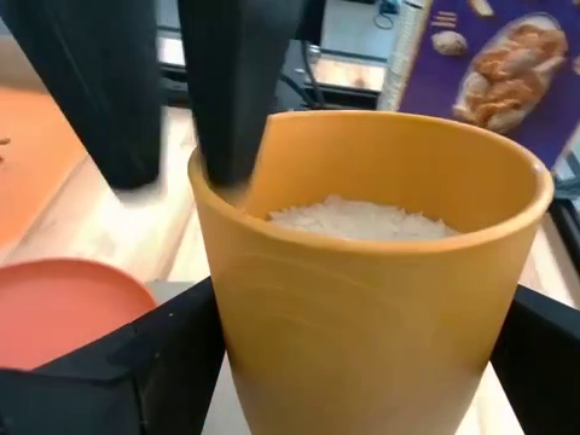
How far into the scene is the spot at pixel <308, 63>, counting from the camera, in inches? 22.1 inches.
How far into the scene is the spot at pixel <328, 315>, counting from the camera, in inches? 2.4 inches.
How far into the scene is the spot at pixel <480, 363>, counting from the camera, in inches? 3.0 inches.
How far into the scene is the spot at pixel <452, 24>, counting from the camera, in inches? 12.3 inches.
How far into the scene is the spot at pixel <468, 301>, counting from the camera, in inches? 2.4 inches.
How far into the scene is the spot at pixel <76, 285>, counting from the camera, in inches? 12.2 inches.
